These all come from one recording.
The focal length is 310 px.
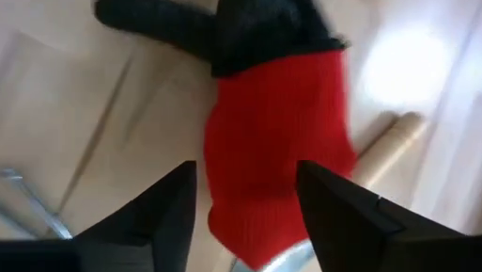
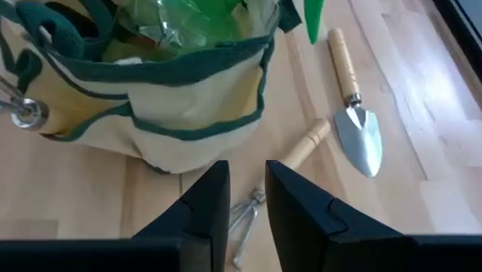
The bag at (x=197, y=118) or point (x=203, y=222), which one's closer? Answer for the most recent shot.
point (x=203, y=222)
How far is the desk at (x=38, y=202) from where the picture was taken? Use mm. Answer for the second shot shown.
221
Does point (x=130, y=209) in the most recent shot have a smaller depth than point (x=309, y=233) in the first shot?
nope
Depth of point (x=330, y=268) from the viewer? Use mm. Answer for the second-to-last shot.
84
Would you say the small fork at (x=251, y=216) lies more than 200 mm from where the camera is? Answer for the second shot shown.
yep
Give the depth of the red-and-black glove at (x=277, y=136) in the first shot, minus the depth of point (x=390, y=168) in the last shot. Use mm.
-173
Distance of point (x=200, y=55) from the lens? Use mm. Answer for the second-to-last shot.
137
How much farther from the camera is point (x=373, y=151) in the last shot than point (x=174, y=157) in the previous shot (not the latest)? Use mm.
147
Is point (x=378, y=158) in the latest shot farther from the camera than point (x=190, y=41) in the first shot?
yep
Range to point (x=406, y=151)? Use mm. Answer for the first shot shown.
234
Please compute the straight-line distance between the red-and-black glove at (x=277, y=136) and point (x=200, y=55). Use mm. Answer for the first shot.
51
